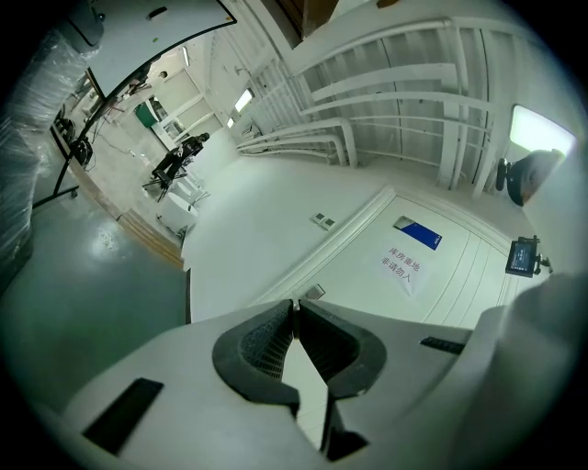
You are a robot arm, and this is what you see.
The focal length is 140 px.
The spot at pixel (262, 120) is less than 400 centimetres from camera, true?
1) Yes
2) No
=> 1
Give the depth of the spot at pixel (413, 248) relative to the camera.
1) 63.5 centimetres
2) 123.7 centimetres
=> 1
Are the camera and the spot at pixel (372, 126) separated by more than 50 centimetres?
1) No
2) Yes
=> 2
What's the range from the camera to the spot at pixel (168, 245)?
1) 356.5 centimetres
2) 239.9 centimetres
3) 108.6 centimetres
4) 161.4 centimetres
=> 4
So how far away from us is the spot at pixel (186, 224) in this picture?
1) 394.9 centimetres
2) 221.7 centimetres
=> 2
